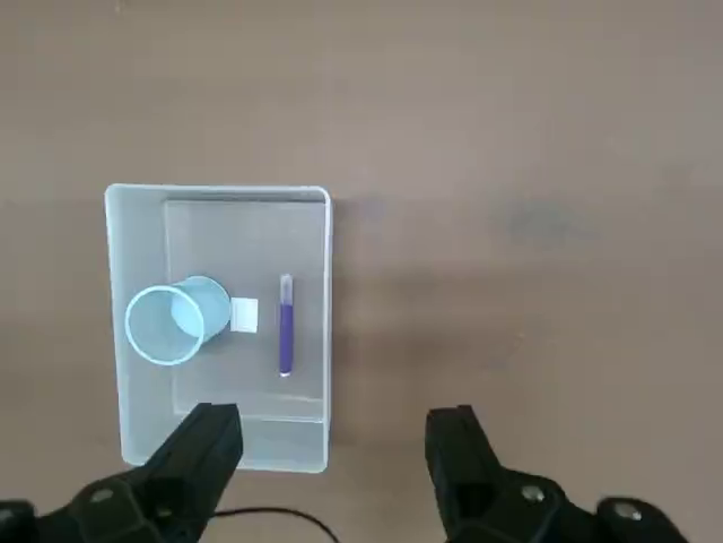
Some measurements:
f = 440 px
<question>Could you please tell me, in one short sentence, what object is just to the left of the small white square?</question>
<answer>It is a light blue cup lying on its side.</answer>
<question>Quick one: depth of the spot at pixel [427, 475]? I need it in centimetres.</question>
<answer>60.0 cm.</answer>
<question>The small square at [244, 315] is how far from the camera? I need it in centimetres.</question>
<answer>57.5 cm.</answer>
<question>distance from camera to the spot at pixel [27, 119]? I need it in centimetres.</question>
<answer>55.4 cm.</answer>
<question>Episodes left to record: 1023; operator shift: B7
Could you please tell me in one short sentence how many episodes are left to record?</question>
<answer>There are 1023 episodes left to record.</answer>
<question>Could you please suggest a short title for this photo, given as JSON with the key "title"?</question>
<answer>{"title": "A Few Items in a Pale Bin on a Brown Surface"}</answer>
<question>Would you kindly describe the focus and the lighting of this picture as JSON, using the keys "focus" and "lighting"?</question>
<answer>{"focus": "slightly soft", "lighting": "fairly even and muted, with soft shadows"}</answer>
